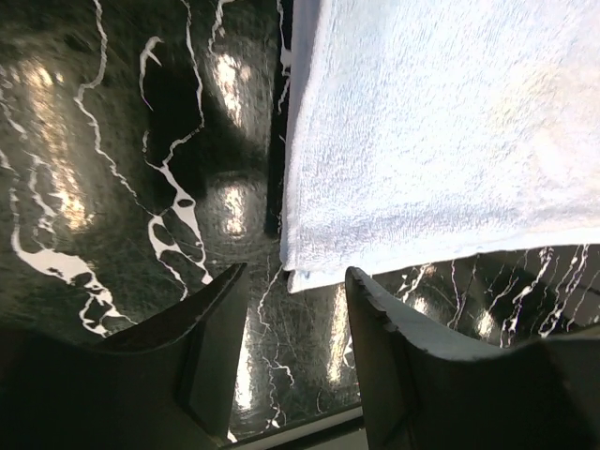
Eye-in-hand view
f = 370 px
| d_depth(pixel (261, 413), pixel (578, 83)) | 5.1 centimetres |
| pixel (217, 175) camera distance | 17.6 centimetres |
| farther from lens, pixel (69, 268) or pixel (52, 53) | pixel (69, 268) |
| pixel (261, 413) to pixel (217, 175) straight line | 18.8 centimetres |
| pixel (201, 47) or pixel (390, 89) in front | pixel (201, 47) |
